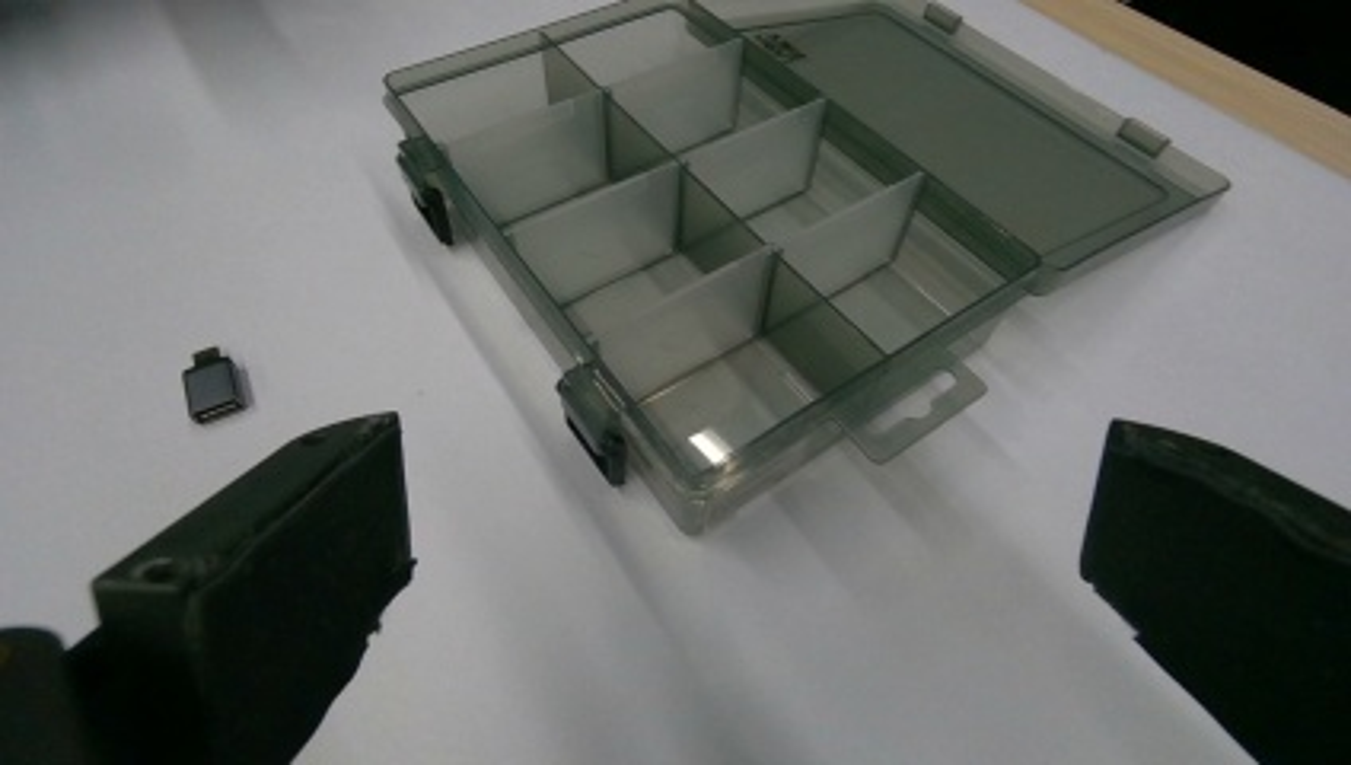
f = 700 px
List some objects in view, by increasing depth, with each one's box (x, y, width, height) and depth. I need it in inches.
- clear plastic compartment box: [386, 0, 841, 532]; 8.3 in
- black USB adapter: [182, 347, 63, 77]; 8.4 in

